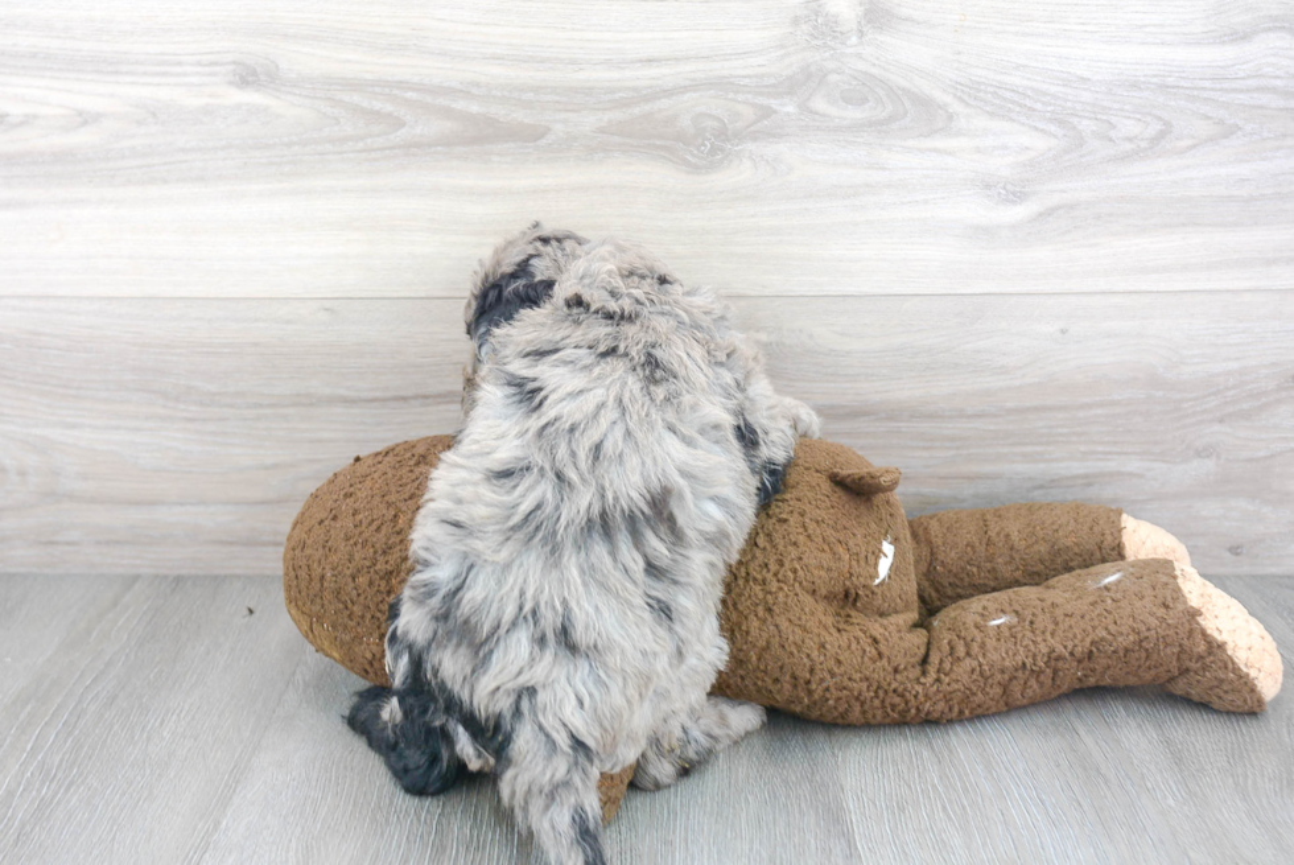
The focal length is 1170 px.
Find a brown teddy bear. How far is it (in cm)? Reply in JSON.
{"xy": [854, 594], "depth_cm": 69.3}
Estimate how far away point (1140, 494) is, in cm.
85.7
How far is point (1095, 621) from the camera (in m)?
0.681
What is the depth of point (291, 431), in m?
0.851
